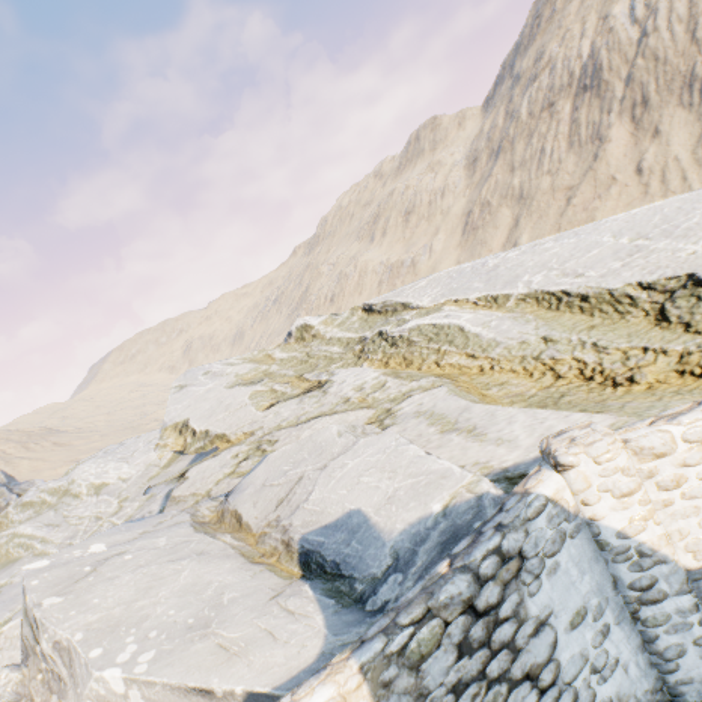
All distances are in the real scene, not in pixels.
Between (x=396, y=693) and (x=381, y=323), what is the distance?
33.3ft

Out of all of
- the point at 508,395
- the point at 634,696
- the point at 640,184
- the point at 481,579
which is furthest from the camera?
the point at 640,184

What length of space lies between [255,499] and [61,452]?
5947cm

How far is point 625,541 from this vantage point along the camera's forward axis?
5433mm

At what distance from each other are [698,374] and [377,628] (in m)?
7.35

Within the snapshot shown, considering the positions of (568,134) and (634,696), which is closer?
(634,696)

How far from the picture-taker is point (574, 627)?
5158 mm

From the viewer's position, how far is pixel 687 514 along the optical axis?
551cm

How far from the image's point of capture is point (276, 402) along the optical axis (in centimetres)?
1243

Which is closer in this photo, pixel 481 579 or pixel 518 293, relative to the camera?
pixel 481 579

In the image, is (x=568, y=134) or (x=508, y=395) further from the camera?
(x=568, y=134)

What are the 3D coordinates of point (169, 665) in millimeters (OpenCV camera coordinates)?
(-1996, 3434, 5011)

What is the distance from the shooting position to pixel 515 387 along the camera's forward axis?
9.99 meters

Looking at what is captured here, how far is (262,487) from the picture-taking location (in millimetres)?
7831

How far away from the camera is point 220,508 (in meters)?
8.16

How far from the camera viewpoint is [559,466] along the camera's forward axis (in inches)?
215

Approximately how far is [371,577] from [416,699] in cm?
163

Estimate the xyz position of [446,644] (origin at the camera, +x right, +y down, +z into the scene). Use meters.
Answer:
(0.84, 2.65, 4.39)

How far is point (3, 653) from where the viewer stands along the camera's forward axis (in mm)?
8034

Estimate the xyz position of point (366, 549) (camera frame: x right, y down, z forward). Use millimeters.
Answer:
(166, 2453, 5946)

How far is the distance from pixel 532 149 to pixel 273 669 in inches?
2372

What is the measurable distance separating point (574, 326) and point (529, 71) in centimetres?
7189

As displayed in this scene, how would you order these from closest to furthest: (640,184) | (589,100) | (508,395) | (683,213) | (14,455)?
(508,395), (683,213), (640,184), (589,100), (14,455)
